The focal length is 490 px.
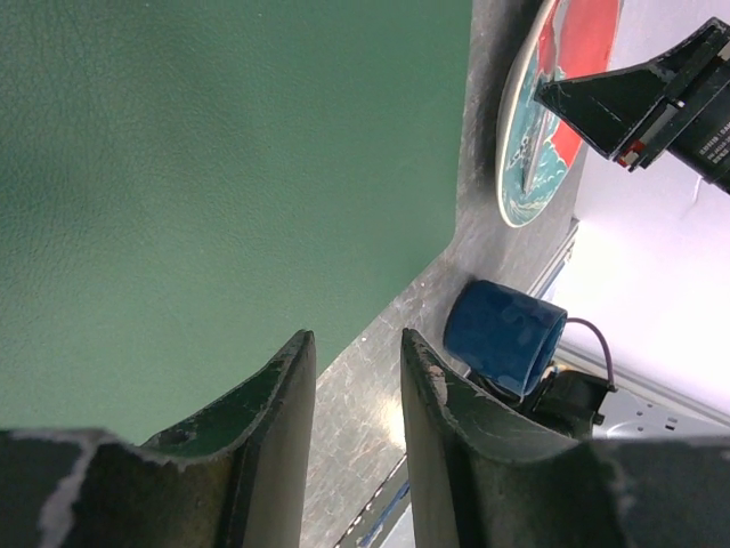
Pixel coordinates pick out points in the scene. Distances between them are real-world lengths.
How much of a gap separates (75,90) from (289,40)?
8.4 centimetres

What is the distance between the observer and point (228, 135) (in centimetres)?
18.5

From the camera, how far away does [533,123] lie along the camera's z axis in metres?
0.412

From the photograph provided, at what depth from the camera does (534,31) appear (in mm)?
316

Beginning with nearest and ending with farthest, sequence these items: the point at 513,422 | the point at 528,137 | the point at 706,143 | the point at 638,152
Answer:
the point at 513,422
the point at 706,143
the point at 638,152
the point at 528,137

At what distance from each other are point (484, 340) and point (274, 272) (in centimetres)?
26.6

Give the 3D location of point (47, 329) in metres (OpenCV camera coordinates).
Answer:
(-0.102, 0.018, 0.157)

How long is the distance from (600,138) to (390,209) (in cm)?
17.6

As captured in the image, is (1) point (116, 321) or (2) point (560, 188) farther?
(2) point (560, 188)

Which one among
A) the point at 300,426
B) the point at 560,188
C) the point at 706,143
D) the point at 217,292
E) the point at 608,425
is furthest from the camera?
the point at 560,188

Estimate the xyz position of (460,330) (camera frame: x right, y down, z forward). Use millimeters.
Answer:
(88, 52, 455)

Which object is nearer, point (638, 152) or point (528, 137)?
point (638, 152)

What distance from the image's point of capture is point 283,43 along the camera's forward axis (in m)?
0.189

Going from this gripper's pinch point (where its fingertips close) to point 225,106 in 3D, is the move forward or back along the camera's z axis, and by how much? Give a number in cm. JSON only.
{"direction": "forward", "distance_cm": 3.0}

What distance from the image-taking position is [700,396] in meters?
0.831

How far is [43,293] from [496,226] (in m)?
0.394

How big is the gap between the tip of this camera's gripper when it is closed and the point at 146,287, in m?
0.086

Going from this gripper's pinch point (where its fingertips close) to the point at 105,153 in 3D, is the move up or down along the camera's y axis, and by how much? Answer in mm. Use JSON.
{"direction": "up", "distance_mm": 56}

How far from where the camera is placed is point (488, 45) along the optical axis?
321mm

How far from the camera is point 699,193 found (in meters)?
0.626

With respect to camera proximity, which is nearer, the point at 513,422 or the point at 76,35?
the point at 513,422

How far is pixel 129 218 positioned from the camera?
6.52 inches

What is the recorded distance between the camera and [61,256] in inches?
5.97

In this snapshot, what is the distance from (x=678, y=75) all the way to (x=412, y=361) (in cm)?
30.5

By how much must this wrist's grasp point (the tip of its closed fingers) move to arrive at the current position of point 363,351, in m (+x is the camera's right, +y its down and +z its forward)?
(0.001, 0.035, 0.196)

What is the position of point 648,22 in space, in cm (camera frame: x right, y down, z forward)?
(31.6, -28.0, 54.5)

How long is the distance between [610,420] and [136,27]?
558mm
